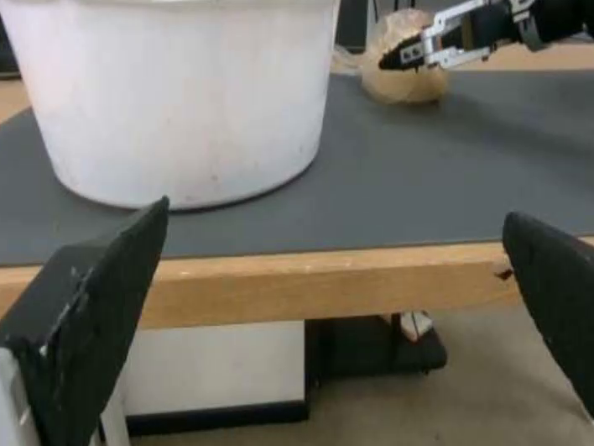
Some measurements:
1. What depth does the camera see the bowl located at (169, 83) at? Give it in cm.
approx. 20.6 centimeters
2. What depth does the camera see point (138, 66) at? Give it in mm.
approx. 201 millimeters
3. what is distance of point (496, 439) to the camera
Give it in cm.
approx. 108.0 centimeters
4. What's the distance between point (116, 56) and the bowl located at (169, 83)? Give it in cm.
approx. 2.6 centimeters
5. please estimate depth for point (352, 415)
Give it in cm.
approx. 114.1 centimeters
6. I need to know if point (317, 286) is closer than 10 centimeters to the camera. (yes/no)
no
